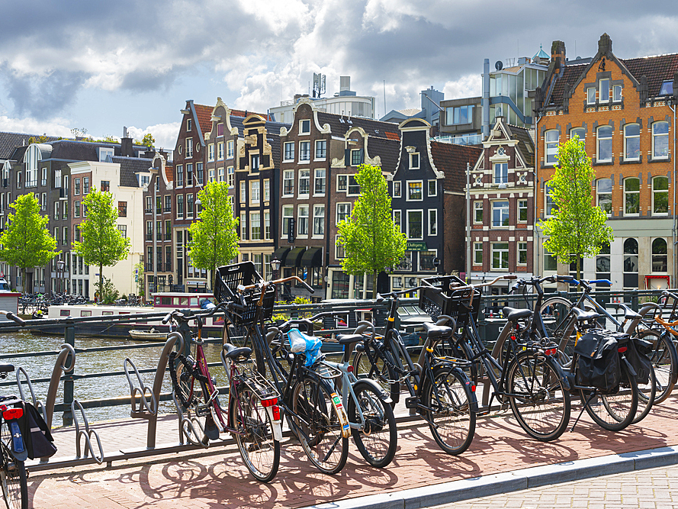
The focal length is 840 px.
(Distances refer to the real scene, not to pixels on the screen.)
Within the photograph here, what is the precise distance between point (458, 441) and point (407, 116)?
6882 cm

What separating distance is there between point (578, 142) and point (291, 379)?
32019 mm

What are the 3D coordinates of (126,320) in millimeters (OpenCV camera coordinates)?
(-1980, 610, 7831)

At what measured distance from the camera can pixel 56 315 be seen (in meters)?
45.6

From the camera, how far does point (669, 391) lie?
27.1 feet

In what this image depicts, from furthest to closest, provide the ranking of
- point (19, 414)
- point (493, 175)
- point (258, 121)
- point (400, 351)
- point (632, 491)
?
1. point (258, 121)
2. point (493, 175)
3. point (400, 351)
4. point (632, 491)
5. point (19, 414)

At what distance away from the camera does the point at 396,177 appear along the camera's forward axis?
44.9 metres

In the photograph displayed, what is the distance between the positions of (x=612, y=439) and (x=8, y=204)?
7328 centimetres

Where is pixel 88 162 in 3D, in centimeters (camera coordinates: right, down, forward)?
(-1886, -688, 6330)

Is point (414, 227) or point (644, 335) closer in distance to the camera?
point (644, 335)

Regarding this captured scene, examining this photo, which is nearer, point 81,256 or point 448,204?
point 448,204

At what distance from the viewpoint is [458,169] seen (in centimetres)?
4507

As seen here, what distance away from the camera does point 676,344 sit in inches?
349

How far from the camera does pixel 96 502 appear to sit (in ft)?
18.2

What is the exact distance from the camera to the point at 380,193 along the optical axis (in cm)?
3991

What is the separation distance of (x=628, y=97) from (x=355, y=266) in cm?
1487

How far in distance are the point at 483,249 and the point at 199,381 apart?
119ft

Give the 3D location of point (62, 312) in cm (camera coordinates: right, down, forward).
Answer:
(-1480, 310, 4507)

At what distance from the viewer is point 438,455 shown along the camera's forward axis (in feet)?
22.1

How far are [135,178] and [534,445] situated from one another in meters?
61.2

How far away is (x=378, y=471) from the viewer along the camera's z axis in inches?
246

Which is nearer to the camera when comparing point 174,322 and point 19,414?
point 19,414

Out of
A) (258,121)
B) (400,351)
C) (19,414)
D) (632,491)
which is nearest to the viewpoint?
(19,414)
